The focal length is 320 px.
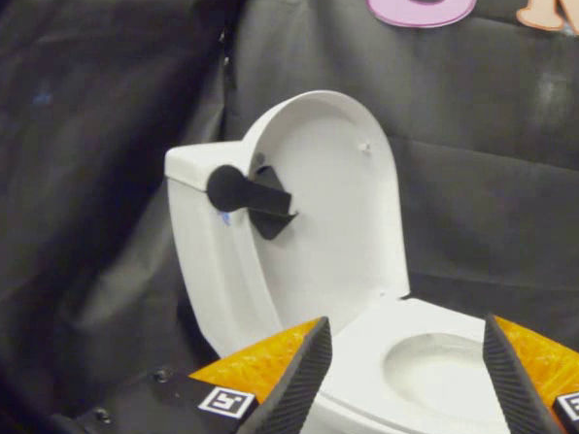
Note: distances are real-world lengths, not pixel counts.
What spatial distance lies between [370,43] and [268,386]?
2.541 ft

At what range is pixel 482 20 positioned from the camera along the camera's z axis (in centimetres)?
48.0

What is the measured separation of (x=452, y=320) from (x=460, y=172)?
1.261 feet

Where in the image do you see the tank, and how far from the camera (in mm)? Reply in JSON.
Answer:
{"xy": [202, 228], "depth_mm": 376}

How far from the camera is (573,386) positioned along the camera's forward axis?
0.057 metres

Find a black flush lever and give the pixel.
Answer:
(246, 194)

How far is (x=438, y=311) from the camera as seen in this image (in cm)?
49.2

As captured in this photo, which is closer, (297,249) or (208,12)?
(297,249)

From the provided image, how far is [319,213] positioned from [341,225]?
6.0 cm

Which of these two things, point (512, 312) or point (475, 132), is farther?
point (512, 312)

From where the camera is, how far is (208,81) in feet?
2.430

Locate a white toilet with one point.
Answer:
(411, 414)

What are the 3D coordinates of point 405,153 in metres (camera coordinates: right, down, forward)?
(0.257, -0.166, 0.673)

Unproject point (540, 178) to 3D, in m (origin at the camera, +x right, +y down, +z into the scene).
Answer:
(0.549, -0.100, 0.542)

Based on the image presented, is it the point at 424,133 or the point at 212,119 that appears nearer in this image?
the point at 424,133

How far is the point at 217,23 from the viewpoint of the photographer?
2.150 ft

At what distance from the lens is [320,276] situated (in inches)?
18.76

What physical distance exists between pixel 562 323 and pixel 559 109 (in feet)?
2.257

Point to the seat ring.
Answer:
[373,383]

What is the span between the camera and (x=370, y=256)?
0.574m

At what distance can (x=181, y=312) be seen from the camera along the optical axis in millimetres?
577
